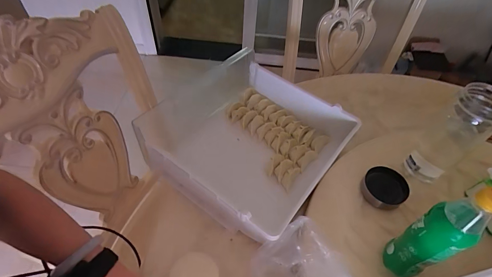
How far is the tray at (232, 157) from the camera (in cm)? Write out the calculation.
Endpoints: (134, 119), (284, 230)
Actual size ≈ 43.4 cm
Apparent size = √((284 - 134)² + (230 - 119)²) = 187 px
Focal length ≈ 280 px
Distance = focal length · actual size / apparent size = 280 · 43.4 / 187 = 65.0 cm
